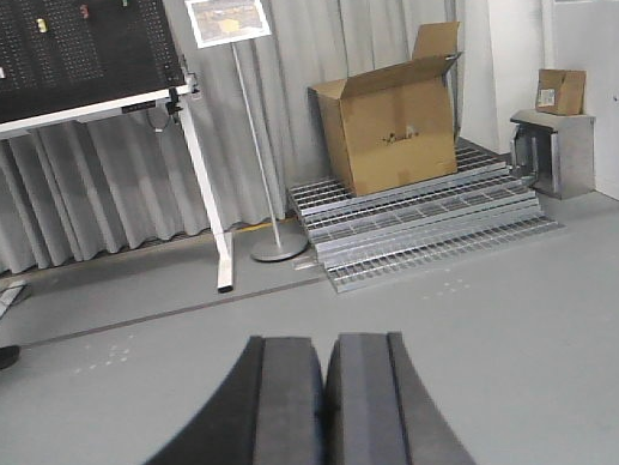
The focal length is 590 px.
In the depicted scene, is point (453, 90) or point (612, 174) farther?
point (453, 90)

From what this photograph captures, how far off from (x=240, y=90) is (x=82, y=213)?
1010 mm

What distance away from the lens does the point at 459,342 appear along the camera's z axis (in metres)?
1.822

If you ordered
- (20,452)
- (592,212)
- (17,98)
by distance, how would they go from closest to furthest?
(20,452) < (17,98) < (592,212)

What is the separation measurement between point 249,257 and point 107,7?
1.204 m

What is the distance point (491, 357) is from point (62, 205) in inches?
86.78

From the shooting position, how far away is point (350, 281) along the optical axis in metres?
2.324

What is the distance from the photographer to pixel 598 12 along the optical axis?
241.7 cm

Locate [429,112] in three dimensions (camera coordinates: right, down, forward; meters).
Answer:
(0.520, -0.522, 2.549)

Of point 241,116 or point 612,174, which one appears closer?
point 612,174

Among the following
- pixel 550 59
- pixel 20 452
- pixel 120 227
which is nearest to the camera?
pixel 20 452

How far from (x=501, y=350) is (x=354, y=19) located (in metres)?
1.908

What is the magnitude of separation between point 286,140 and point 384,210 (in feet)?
2.693

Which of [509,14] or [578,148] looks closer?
[578,148]

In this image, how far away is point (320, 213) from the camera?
102.27 inches

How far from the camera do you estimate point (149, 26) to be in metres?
2.150

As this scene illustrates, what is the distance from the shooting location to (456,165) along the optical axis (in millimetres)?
2669

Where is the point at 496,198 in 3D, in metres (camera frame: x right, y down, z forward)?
(0.805, -0.147, 2.534)

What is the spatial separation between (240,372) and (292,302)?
2170 millimetres

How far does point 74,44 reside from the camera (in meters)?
2.144

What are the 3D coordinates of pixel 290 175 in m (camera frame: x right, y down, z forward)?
(-0.103, -0.308, 3.194)

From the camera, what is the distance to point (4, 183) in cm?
293.2

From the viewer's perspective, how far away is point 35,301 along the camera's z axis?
2.766 m
